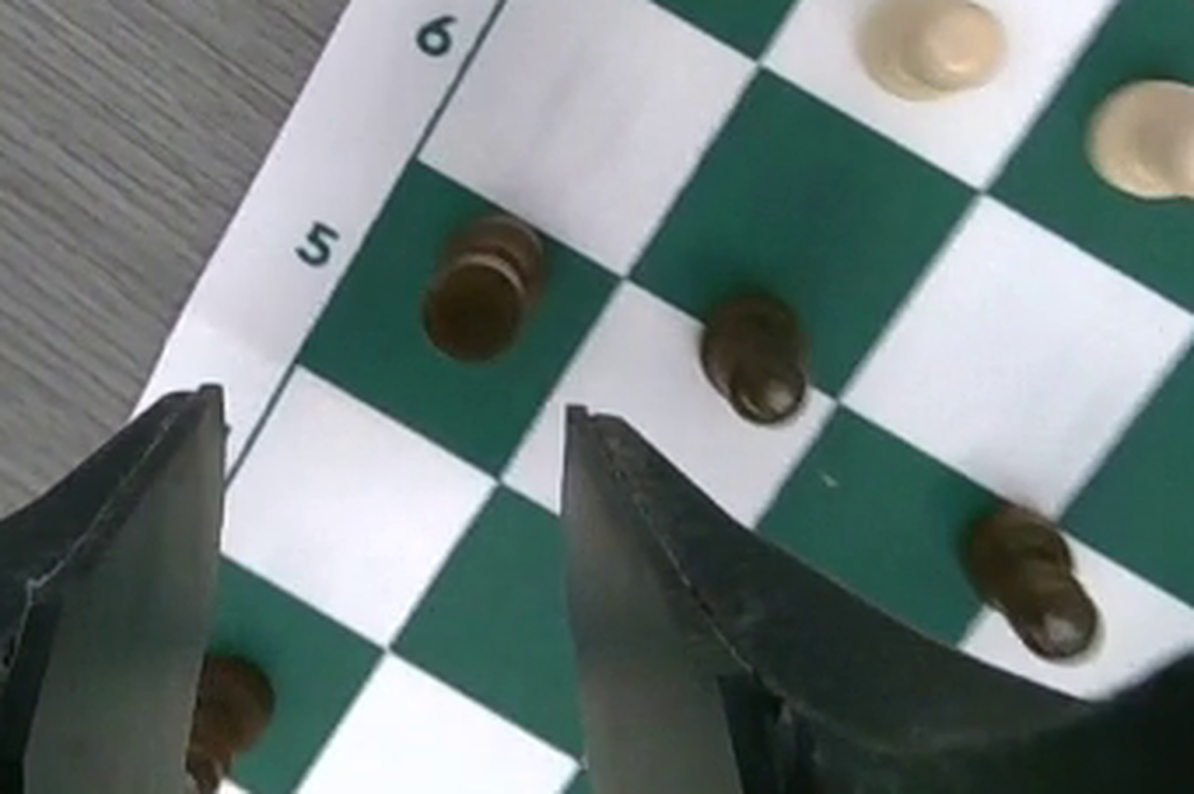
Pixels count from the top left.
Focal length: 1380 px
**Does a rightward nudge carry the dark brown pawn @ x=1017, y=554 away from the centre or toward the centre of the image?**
away from the centre

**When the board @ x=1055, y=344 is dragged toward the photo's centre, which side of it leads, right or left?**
left

